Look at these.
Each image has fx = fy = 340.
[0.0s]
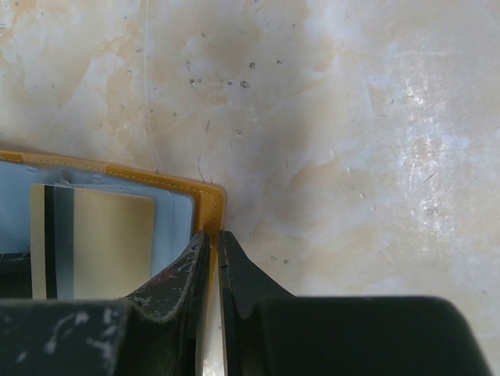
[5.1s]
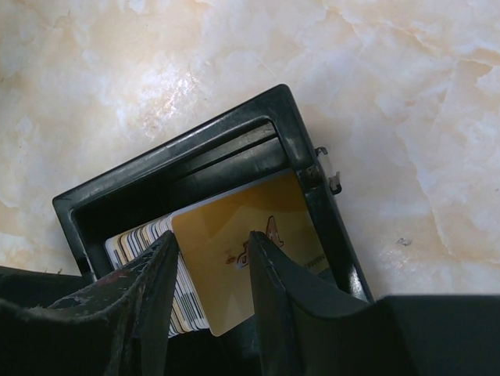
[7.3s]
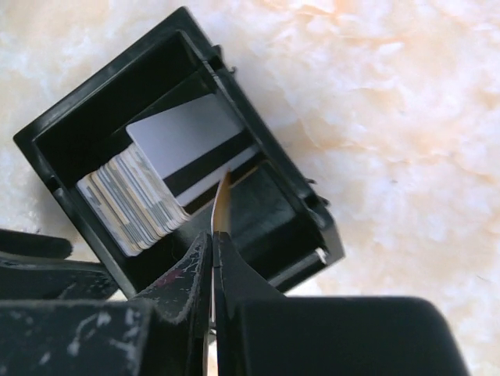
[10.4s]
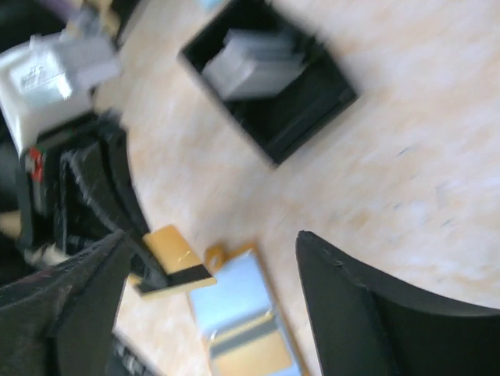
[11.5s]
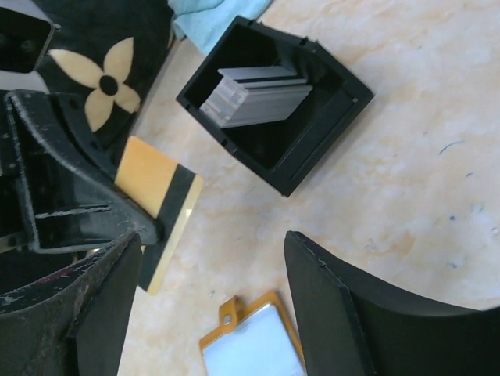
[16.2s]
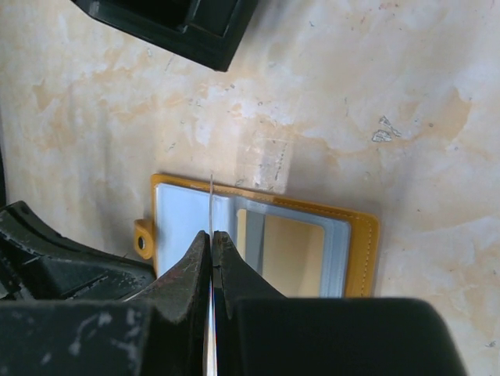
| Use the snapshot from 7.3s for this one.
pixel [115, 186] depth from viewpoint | 188 millimetres. |
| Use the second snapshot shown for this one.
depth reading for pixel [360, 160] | 192 millimetres. |
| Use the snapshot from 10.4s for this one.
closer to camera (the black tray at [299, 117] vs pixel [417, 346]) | Pixel [417, 346]. |
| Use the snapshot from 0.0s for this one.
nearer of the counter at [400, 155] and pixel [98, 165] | The counter at [400, 155]. |
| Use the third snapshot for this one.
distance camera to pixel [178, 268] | 98 millimetres. |
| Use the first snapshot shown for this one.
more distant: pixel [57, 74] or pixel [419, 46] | Pixel [57, 74]. |
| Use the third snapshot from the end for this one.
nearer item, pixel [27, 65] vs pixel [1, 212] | Pixel [27, 65]. |
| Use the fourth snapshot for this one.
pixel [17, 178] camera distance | 188 millimetres. |
